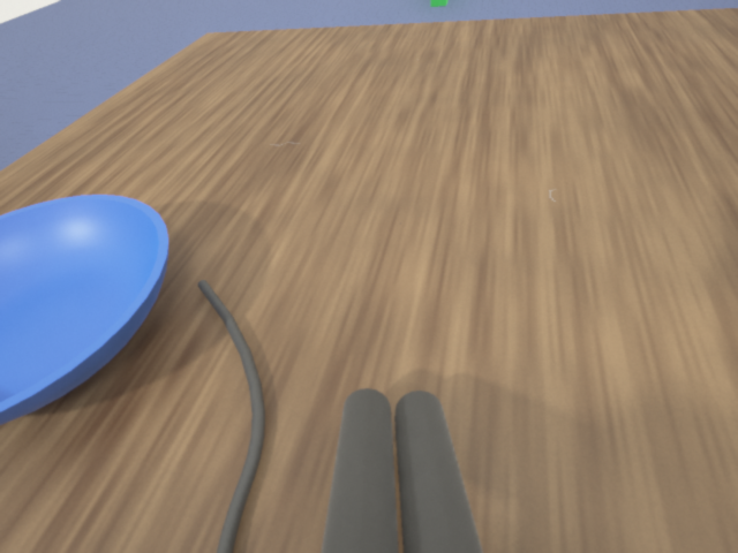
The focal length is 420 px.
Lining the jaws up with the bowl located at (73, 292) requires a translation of 0.11 meters to the left and 0.02 meters up.
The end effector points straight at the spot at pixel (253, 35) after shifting 0.12 meters to the left and 0.18 meters up.
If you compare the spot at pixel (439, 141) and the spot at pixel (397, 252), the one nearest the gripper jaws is the spot at pixel (397, 252).
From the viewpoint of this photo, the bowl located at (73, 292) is 0.15 meters away.
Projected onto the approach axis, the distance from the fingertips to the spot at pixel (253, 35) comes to 0.32 meters.
